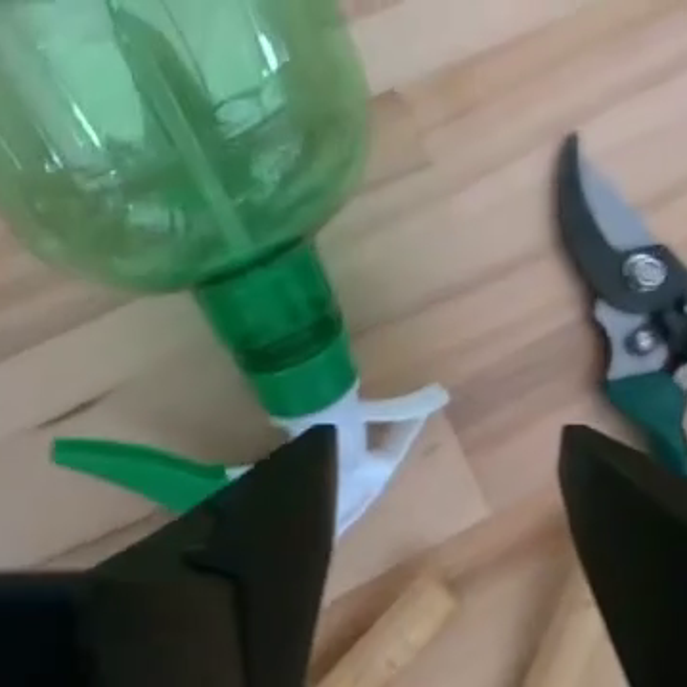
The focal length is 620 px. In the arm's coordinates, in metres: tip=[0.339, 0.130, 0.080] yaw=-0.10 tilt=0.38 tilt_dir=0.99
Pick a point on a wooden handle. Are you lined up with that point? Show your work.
Wooden handle: at (573, 640)
Where the gripper would land: (387, 411)
Offset right in the picture ≈ 0.059 m
Offset up in the picture ≈ -0.074 m
Picture right, in the arm's axes = (cos(yaw), sin(yaw)) = (cos(-0.10), sin(-0.10)) = (0.995, -0.100)
Picture up, in the arm's axes = (-sin(yaw), cos(yaw)) = (0.100, 0.995)
Move = offset right × picture right + offset up × picture up = 0.059 × (0.995, -0.100) + (-0.074) × (0.100, 0.995) = (0.051, -0.080) m
Target = tip + move = (0.339, 0.130) + (0.051, -0.080) = (0.390, 0.050) m
Length of the move = √(0.051² + (-0.080)²) = 0.095 m
Lined up (within 0.02 m)? 0.095 ≥ 0.02, so no
